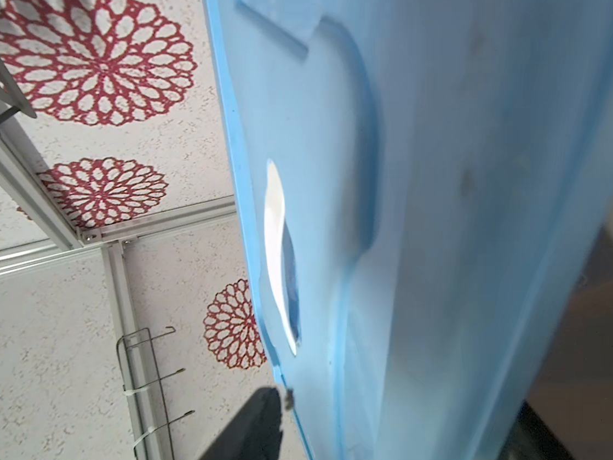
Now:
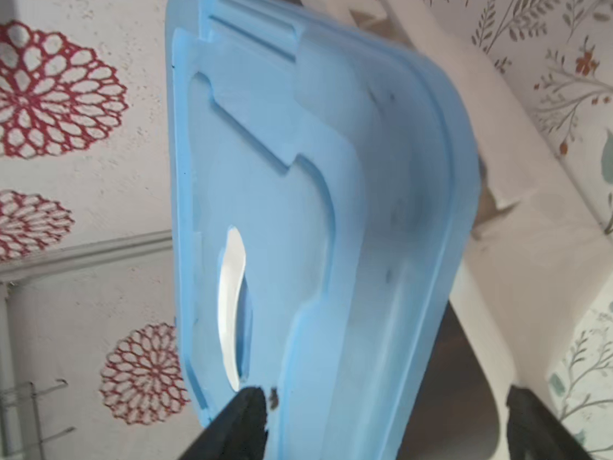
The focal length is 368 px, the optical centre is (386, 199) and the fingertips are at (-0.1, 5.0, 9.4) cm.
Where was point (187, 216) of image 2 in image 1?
[242, 163]
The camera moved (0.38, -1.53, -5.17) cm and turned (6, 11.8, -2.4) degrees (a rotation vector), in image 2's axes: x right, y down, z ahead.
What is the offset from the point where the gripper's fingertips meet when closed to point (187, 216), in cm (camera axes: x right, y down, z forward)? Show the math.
Match in image 1: (242, 163)
Lens distortion: small
Corrected for the turn = (242, 163) rotated by (-6, -11.8, 2.4) degrees = (148, 192)
Shift in x = 148 - 187 = -39 px
Pixels from centre = 148 - 386 = -238 px
Depth = (focal length × move right - pixels from centre × move ahead) / shift = (368 × 0.38 - (-238) × (-5.17)) / (-39) = (139.84 - 1230.46) / (-39) = -1090.62 / (-39) = 28.0 cm
Right of the camera = (x - centre x) × depth / focal length = (187 - 386) × 28.0 / 368 = -15.1 cm
Down from the camera = (y - centre y) × depth / focal length = (216 - 199) × 28.0 / 368 = 1.3 cm
Offset = (right, down, depth) - fingertips = (-15.1, 1.3, 28.0) - (-0.1, 5.0, 9.4) = (-15.0, -3.7, 18.6) cm
Between the fingers? no
